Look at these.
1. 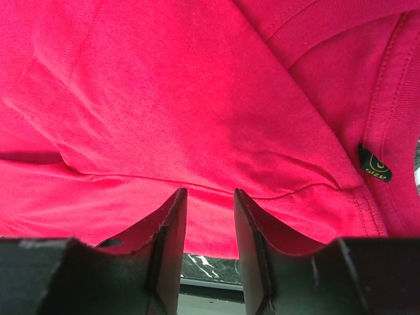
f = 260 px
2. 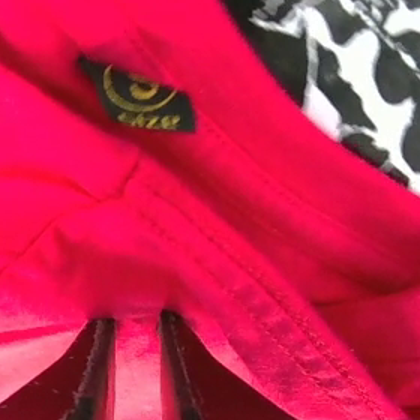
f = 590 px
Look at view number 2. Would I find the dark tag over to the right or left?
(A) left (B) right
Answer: A
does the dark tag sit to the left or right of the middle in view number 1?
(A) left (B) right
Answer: B
